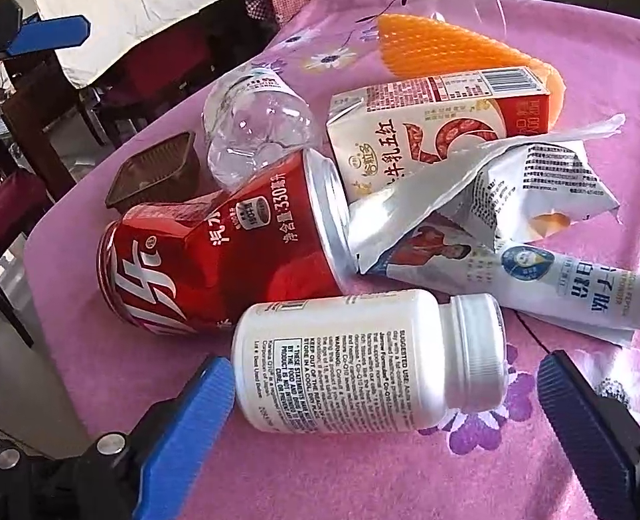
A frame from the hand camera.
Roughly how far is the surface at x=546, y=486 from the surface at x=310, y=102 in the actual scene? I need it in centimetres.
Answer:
31.7 centimeters.
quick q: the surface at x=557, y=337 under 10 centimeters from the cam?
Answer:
No.
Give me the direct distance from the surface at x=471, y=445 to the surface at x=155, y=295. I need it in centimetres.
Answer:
13.7 centimeters.
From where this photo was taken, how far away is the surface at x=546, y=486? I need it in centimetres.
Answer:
10.9 centimeters.
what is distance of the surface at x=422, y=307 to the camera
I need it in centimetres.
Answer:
11.9 centimeters.
